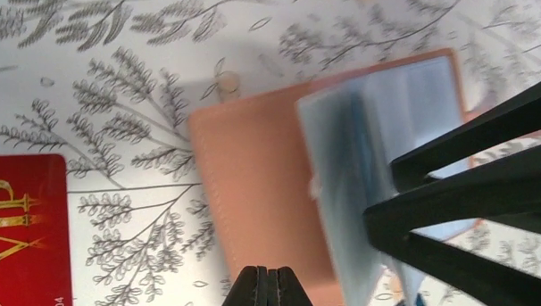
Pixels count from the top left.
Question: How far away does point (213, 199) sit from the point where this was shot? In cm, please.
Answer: 15.9 cm

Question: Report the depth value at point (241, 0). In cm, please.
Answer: 16.4 cm

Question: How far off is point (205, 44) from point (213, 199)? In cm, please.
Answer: 6.4 cm

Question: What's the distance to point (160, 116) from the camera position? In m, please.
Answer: 0.152 m

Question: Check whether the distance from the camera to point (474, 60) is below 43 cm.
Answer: Yep

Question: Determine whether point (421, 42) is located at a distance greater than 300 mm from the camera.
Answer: Nope

